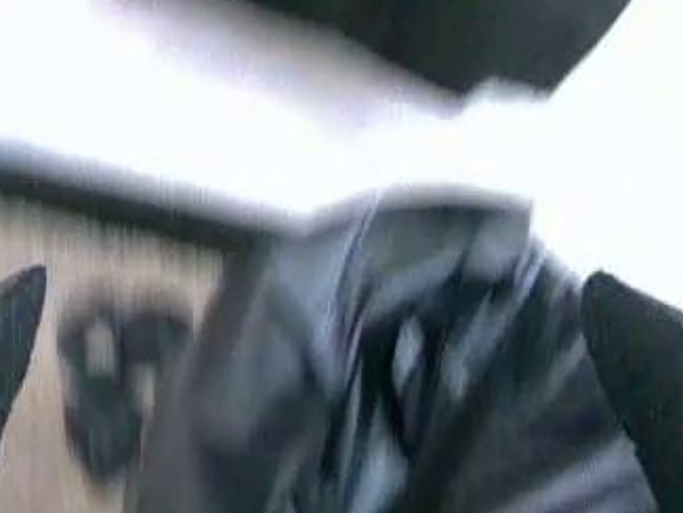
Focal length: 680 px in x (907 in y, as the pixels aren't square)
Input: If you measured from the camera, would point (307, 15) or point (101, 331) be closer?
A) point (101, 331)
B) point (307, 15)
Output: B) point (307, 15)
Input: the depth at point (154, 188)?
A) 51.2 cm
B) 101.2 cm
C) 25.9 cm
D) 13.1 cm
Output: A) 51.2 cm
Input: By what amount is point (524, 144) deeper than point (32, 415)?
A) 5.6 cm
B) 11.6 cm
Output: B) 11.6 cm
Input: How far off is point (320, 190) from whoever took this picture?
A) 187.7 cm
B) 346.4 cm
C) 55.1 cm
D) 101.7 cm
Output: C) 55.1 cm
